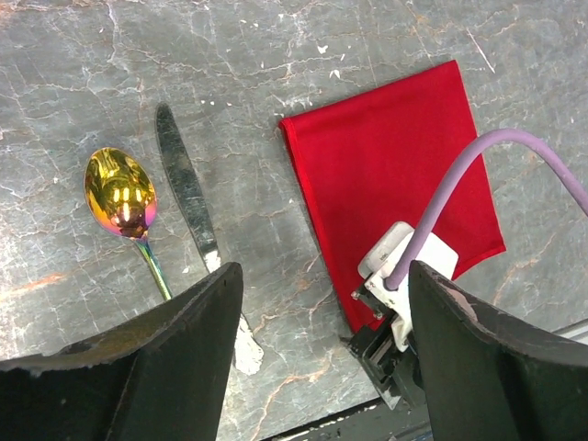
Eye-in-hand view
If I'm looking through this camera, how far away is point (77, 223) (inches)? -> Approximately 11.1 in.
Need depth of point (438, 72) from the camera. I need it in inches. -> Approximately 16.6 in.
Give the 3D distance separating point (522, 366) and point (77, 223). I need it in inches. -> Approximately 11.3 in.
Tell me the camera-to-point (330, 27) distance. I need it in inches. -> Approximately 14.3 in.
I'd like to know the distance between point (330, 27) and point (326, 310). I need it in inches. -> Approximately 10.5 in.
